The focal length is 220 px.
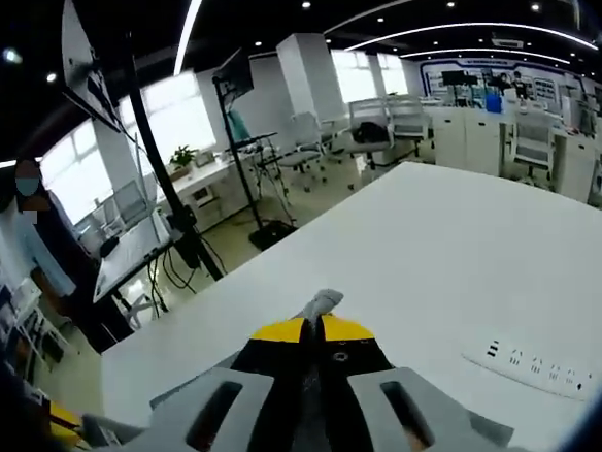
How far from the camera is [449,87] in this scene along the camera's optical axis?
3457 millimetres

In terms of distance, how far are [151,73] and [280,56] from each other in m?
2.704

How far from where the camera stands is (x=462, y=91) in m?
3.310

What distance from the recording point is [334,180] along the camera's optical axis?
9.561 feet

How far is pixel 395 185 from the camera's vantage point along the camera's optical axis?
24.80 inches

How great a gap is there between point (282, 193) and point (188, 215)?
235.1cm

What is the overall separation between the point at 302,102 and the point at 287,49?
123.0 centimetres

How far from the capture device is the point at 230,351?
0.294 metres

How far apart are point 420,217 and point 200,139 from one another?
4.551 metres

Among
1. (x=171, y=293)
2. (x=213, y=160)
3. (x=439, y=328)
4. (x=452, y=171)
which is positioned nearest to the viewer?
(x=439, y=328)

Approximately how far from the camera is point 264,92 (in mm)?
4116

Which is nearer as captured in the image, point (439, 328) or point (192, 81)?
point (439, 328)

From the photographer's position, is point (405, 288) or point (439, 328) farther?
point (405, 288)

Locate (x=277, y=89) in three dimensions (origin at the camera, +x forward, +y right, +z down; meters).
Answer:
(4.231, -0.542, -3.084)

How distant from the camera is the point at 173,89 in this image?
324.7 cm

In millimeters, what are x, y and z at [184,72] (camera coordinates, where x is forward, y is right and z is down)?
(3237, -2482, -3175)

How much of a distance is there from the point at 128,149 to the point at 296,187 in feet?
11.070

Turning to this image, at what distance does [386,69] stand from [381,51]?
0.704 m

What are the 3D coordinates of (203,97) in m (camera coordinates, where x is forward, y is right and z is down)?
(3.683, -2.070, -2.679)

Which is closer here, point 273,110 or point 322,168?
point 322,168

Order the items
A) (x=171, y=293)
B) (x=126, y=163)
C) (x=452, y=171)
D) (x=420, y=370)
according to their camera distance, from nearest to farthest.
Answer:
(x=420, y=370) < (x=452, y=171) < (x=171, y=293) < (x=126, y=163)

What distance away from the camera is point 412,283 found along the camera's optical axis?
31.5 cm

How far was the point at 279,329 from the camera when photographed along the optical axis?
95 millimetres
